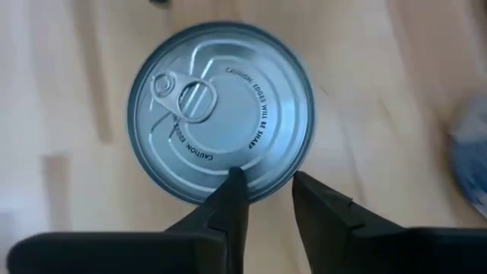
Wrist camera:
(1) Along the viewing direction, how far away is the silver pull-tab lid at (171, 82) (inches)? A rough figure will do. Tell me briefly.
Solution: Roughly 5 inches from the viewpoint.
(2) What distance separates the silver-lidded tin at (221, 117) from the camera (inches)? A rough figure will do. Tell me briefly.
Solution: Somewhere near 5 inches.
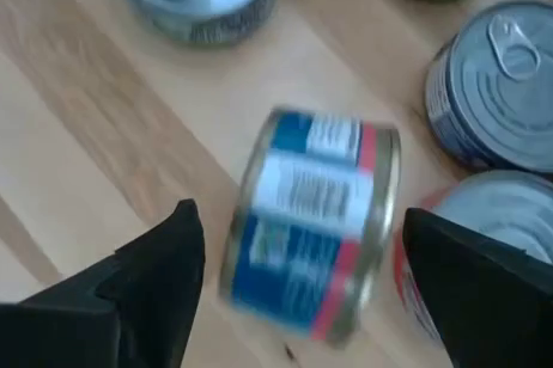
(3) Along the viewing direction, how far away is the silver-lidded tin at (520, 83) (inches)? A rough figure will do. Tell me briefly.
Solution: Roughly 7 inches from the viewpoint.
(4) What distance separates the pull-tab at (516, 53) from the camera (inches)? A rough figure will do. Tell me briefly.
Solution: Somewhere near 7 inches.
